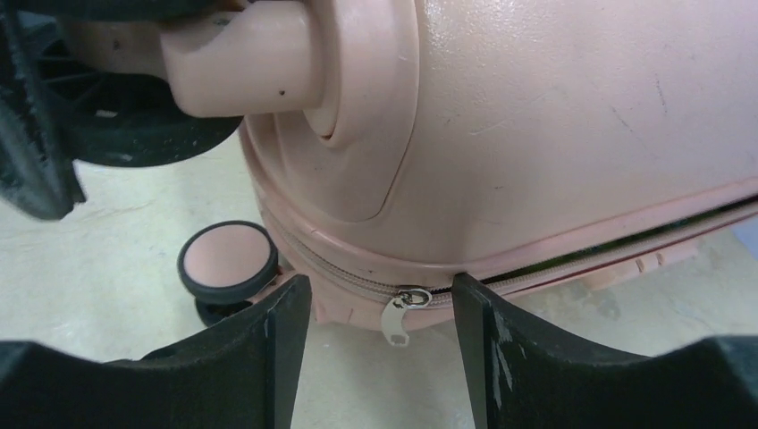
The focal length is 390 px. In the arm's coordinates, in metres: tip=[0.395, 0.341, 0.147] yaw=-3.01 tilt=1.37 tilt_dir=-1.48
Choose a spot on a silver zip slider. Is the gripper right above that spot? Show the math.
Silver zip slider: at (411, 298)
Going straight down, the gripper lands at: (381, 288)
Offset right in the image ≈ 0.013 m
Offset up in the image ≈ -0.002 m
Image right, in the arm's axes = (cos(yaw), sin(yaw)) = (cos(-3.01), sin(-3.01)) = (-0.991, -0.131)
Image up, in the arm's axes = (-sin(yaw), cos(yaw)) = (0.131, -0.991)
Move = offset right × image right + offset up × image up = 0.013 × (-0.991, -0.131) + (-0.002) × (0.131, -0.991) = (-0.013, 0.000) m
New position = tip + move = (0.395, 0.341) + (-0.013, 0.000) = (0.382, 0.341) m
Distance to move = √((-0.013)² + 0.000²) = 0.013 m
Lined up (within 0.02 m)? 0.013 < 0.02, so yes
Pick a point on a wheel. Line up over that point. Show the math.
Wheel: at (227, 263)
Going straight down, the gripper lands at: (381, 288)
Offset right in the image ≈ -0.072 m
Offset up in the image ≈ 0.036 m
Image right, in the arm's axes = (cos(yaw), sin(yaw)) = (cos(-3.01), sin(-3.01)) = (-0.991, -0.131)
Image up, in the arm's axes = (-sin(yaw), cos(yaw)) = (0.131, -0.991)
Move = offset right × image right + offset up × image up = -0.072 × (-0.991, -0.131) + 0.036 × (0.131, -0.991) = (0.076, -0.026) m
New position = tip + move = (0.395, 0.341) + (0.076, -0.026) = (0.471, 0.315) m
Distance to move = √(0.076² + (-0.026)²) = 0.080 m
Lined up before moving (within 0.02 m)? 0.080 ≥ 0.02, so no
